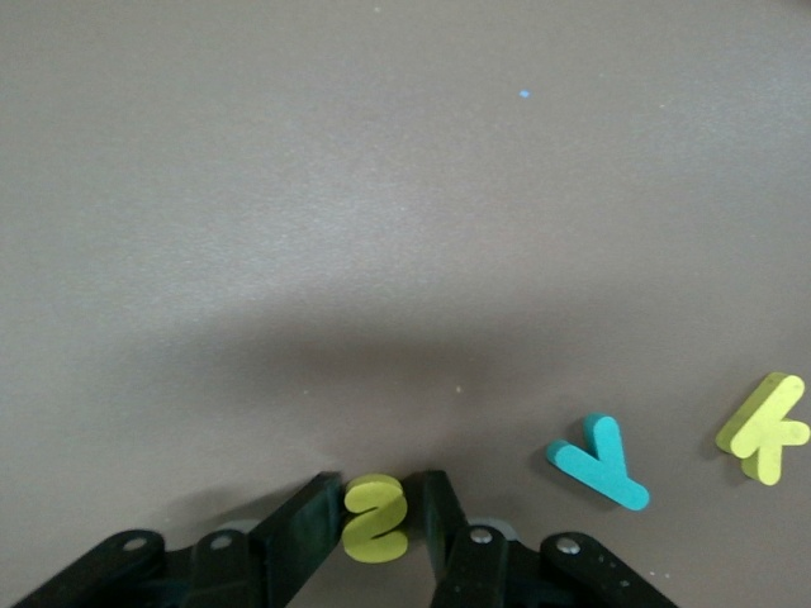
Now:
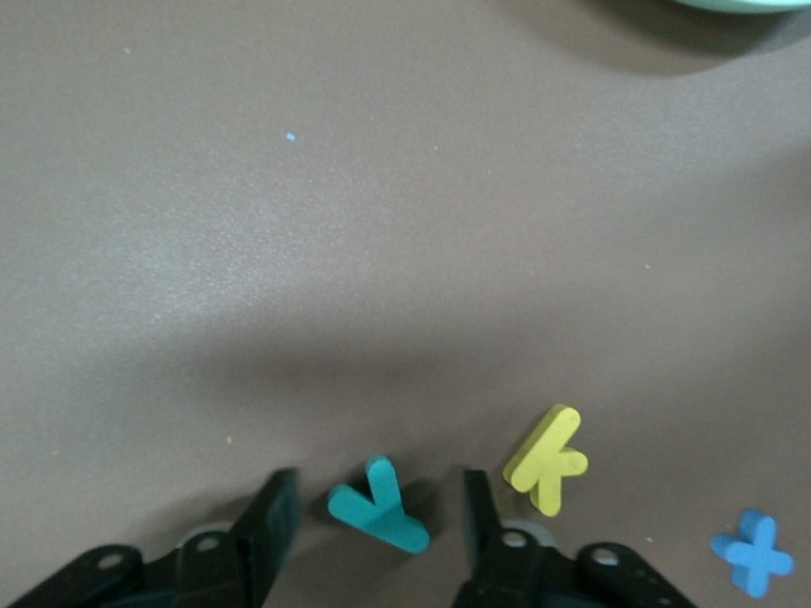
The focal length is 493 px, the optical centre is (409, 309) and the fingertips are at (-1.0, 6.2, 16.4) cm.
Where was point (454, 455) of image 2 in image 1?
[672, 416]
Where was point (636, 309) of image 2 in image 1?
out of view
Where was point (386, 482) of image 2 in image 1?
[610, 438]
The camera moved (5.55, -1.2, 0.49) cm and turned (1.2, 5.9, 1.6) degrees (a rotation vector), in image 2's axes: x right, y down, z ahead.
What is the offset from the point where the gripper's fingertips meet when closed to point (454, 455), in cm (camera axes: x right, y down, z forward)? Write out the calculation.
Same point in image 1: (672, 416)
Lens distortion: small
Without the rotation = (672, 416) rotated by (-1.2, -5.9, -1.6) degrees = (614, 415)
Disparity in x = 614 - 454 = 160 px
Pixels from centre = 614 - 409 = 205 px
Depth = (focal length * move right - pixels from centre * move ahead) / disparity = (493 * 5.55 - 205 * 0.49) / 160 = (2736.15 - 100.45) / 160 = 2635.7 / 160 = 16.5 cm
Right of the camera = (x - centre x) * depth / focal length = (454 - 409) * 16.5 / 493 = 1.5 cm
Down from the camera = (y - centre y) * depth / focal length = (455 - 309) * 16.5 / 493 = 4.9 cm
From the fingertips = (right, down, depth) - fingertips = (1.5, 4.9, 16.5) - (-1.0, 6.2, 16.4) = (2.5, -1.3, 0.1) cm
Between the fingers? maybe
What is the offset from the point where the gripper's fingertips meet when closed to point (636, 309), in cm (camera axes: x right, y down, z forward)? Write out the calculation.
Same point in image 1: out of view, so can't triangulate
Depth ≈ 17.9 cm
Right of the camera = (x - centre x) * depth / focal length = (636 - 409) * 17.9 / 493 = 8.2 cm
Down from the camera = (y - centre y) * depth / focal length = (309 - 309) * 17.9 / 493 = 0.0 cm
From the fingertips = (right, down, depth) - fingertips = (8.2, 0.0, 17.9) - (-1.0, 6.2, 16.4) = (9.2, -6.2, 1.5) cm
Between the fingers? no
